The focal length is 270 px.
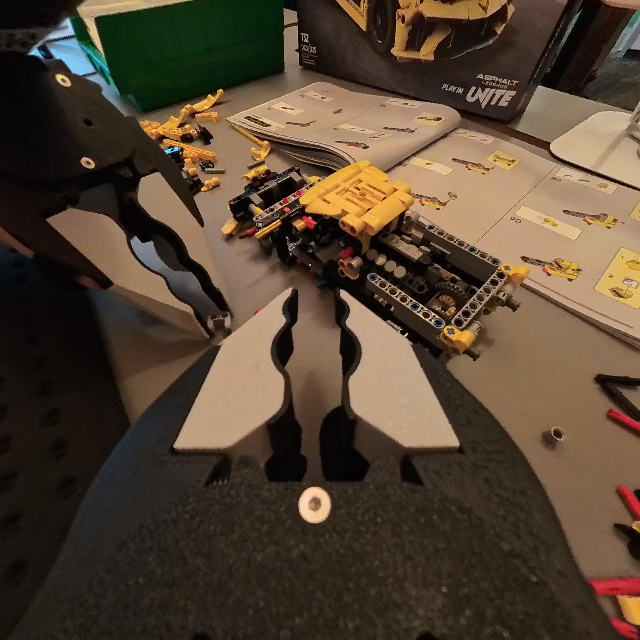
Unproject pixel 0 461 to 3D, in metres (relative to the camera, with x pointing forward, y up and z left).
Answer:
(0.140, -0.074, 0.166)

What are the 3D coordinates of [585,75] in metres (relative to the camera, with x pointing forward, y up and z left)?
(1.597, 1.452, -1.579)

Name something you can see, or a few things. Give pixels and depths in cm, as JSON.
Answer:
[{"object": "open instruction booklet", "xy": [519, 207], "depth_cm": 26.3}, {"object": "connector", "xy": [219, 319], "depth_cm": 19.7}, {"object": "grey bush", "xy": [557, 433], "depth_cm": 15.3}, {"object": "green box", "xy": [194, 48], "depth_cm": 39.5}]

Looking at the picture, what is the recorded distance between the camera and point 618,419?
15.7 cm

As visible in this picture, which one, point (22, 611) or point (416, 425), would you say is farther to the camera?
point (22, 611)

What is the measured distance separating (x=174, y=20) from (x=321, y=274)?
441 millimetres

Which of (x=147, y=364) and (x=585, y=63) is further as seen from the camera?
(x=585, y=63)

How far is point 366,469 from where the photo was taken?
0.493 ft

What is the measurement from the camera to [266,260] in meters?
0.240

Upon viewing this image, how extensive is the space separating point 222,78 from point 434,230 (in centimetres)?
48.4

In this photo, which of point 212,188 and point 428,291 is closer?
point 428,291

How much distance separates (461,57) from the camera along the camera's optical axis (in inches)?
13.53

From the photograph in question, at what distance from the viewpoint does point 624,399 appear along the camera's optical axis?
6.33 inches

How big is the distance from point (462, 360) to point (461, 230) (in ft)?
0.434

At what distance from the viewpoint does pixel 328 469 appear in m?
0.151

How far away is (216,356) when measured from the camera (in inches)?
3.52

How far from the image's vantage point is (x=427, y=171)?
0.964 feet

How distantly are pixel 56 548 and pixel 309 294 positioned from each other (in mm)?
192
